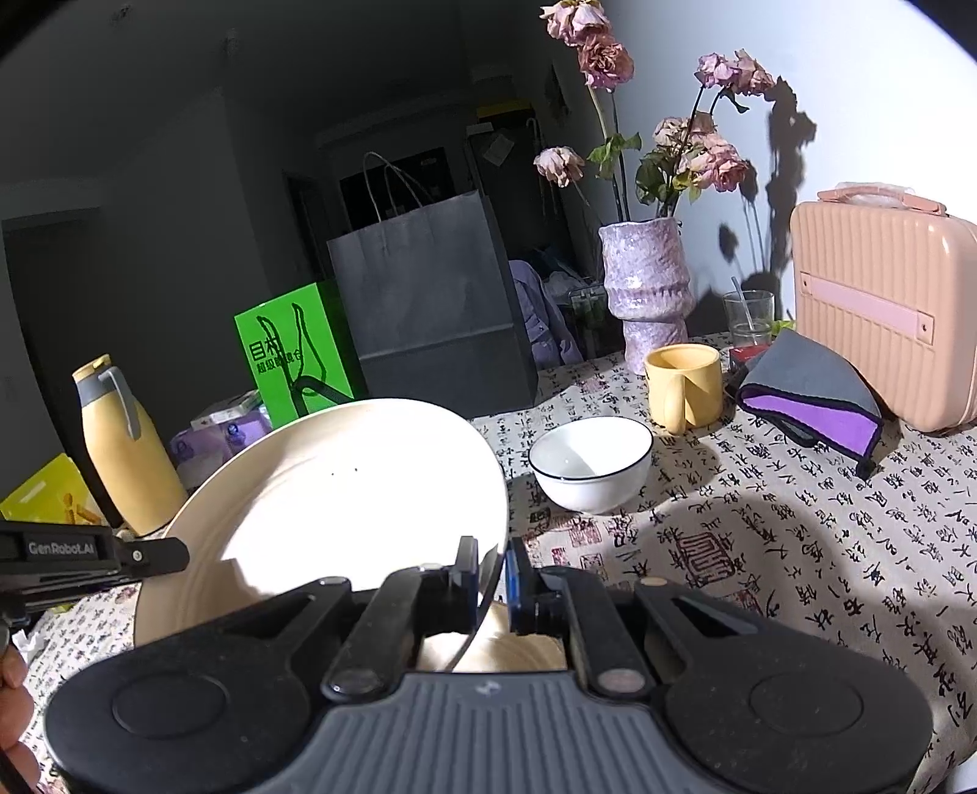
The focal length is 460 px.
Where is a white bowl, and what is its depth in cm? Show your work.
Position in the image: (589, 464)
Edges: (532, 468), (651, 463)
Span in pixels = √((651 − 532)² + (468 − 463)²) = 119 px
True span ≈ 11.0 cm
Distance from the camera = focal length × true span / span in pixels = 460 × 11.0 / 119 = 42.5 cm
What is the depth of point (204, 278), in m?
2.47
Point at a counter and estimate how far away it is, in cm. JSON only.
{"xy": [795, 551], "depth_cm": 29.0}
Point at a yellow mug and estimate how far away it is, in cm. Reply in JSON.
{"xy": [679, 383], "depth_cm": 46.4}
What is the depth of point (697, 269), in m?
1.16
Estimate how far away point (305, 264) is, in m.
3.27
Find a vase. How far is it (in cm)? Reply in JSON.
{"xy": [647, 287], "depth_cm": 61.1}
